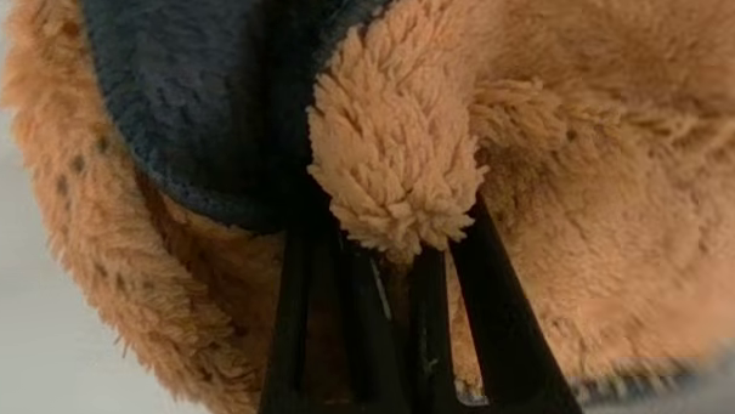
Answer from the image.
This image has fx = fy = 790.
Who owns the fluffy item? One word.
Unknown
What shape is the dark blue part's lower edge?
Rounded, curved
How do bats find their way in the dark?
Many bats use echolocation, listening for the echoes of their calls.
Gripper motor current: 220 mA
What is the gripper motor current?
220 mA
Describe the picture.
A black gripper is up against a fluffy orange-brown fabric item with dark spots and a dark blue part, on a pale surface.
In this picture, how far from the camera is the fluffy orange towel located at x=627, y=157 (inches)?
5.3
